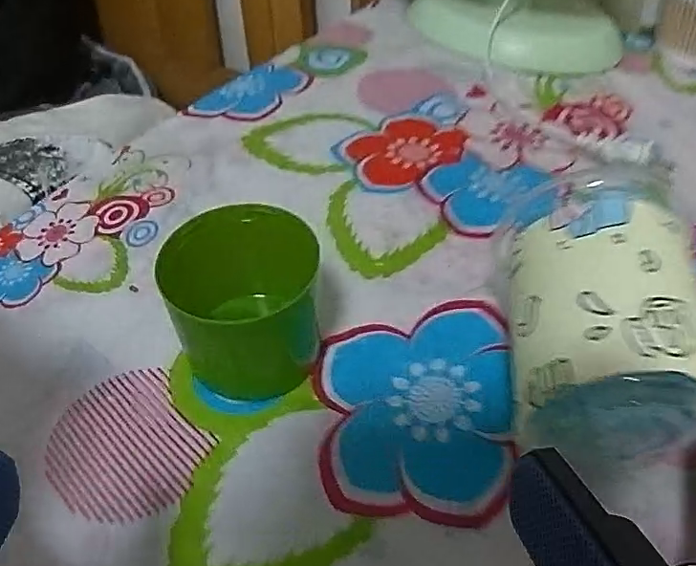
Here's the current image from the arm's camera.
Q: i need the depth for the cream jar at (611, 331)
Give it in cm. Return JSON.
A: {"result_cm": 14.5}
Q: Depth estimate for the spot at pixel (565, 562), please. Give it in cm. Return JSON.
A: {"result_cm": 9.0}
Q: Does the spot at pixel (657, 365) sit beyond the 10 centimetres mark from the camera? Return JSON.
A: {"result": true}
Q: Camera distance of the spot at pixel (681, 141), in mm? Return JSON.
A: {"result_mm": 322}
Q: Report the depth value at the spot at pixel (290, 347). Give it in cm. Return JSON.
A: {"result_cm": 18.4}
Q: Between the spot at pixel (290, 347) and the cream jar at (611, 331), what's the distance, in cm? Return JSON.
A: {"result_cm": 9.7}
